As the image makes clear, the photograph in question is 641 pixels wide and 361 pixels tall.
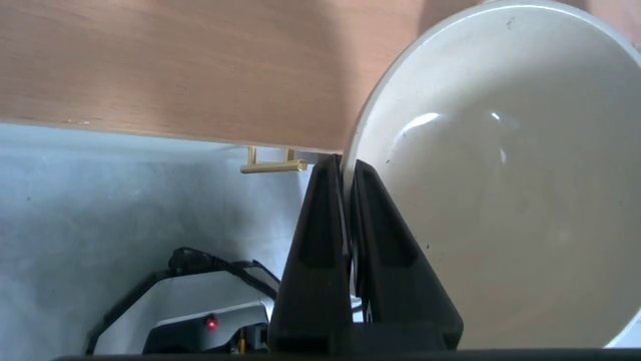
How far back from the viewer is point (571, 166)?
160mm

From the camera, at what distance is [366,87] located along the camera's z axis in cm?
26.7

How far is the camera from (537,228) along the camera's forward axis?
6.49 inches

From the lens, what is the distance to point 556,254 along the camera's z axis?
159mm

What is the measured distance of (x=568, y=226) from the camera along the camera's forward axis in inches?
6.27

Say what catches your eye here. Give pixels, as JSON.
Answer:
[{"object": "large bowl", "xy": [501, 201]}]
